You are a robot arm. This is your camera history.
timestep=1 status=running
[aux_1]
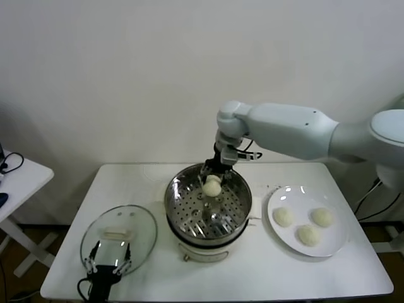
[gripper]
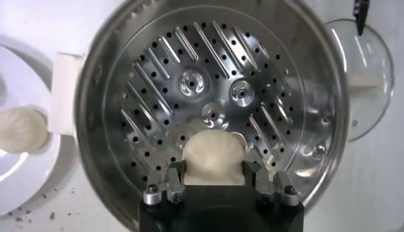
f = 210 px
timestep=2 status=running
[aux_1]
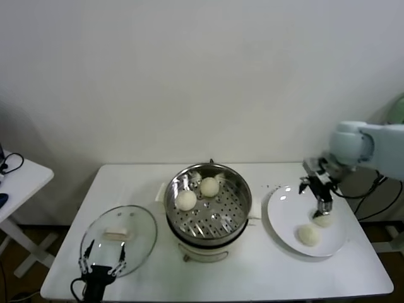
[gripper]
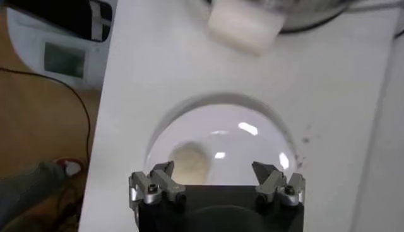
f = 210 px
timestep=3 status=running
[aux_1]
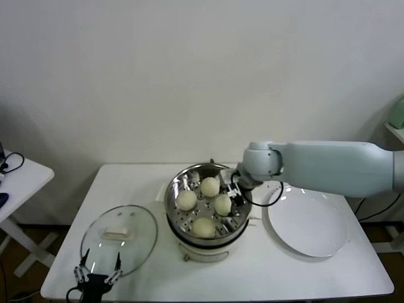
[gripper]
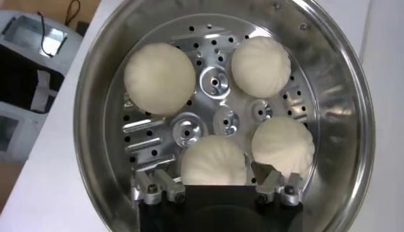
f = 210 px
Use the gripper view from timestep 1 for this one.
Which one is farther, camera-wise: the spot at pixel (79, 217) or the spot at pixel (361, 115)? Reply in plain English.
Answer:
The spot at pixel (361, 115) is the more distant one.
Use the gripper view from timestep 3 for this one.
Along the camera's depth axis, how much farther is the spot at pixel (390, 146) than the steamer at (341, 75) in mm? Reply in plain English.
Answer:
The spot at pixel (390, 146) sits 187 millimeters further back.
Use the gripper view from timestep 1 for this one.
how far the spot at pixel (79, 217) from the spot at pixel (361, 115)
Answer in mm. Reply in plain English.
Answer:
About 680 millimeters.
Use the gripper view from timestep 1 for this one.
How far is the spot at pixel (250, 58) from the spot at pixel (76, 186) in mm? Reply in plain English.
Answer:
approx 399 millimeters
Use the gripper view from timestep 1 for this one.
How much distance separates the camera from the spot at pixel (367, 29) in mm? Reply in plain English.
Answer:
Approximately 490 millimeters.
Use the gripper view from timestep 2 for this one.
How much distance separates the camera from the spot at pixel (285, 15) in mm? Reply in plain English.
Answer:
Maybe 239 millimeters.
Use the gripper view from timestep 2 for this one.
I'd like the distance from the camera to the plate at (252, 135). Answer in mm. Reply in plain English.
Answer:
Roughly 433 millimeters from the viewpoint.
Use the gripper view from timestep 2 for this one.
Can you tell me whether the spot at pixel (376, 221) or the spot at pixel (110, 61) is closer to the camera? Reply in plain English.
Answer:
Closer: the spot at pixel (110, 61)
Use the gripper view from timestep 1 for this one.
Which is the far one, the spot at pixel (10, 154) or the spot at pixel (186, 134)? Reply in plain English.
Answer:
The spot at pixel (10, 154) is farther.
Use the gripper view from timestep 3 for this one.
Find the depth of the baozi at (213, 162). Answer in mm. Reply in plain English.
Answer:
That's 238 millimeters.
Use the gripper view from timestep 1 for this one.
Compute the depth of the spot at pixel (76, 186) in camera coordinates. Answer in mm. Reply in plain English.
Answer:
Roughly 401 millimeters.
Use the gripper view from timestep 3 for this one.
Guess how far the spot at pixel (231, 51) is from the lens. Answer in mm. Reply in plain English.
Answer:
Maybe 271 millimeters.
